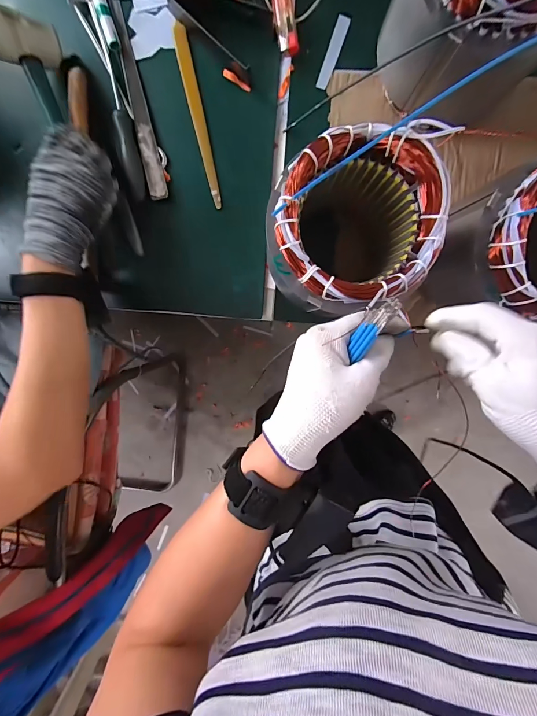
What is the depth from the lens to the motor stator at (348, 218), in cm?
34.4
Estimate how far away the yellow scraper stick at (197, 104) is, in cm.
41.1
